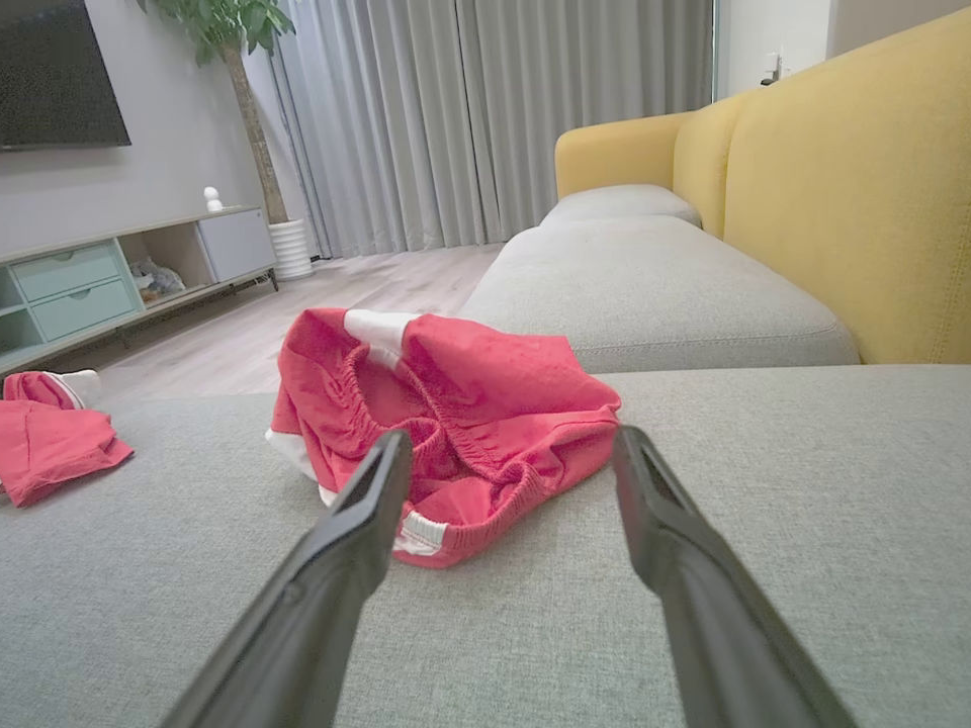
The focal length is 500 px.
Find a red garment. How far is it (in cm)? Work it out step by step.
Pixel: (502, 411)
Edges: (274, 414), (597, 469)
Apparent size = √((597 - 274)² + (469 - 414)²) = 328 px
True size ≈ 19.6 cm
Depth = focal length × true size / apparent size = 500 × 19.6 / 328 = 29.9 cm
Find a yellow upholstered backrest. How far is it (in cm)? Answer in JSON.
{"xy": [938, 173], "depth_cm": 49.0}
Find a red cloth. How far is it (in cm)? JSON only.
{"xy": [48, 443], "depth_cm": 38.3}
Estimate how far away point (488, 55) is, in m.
3.21
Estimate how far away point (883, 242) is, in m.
0.59
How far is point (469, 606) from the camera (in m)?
0.22
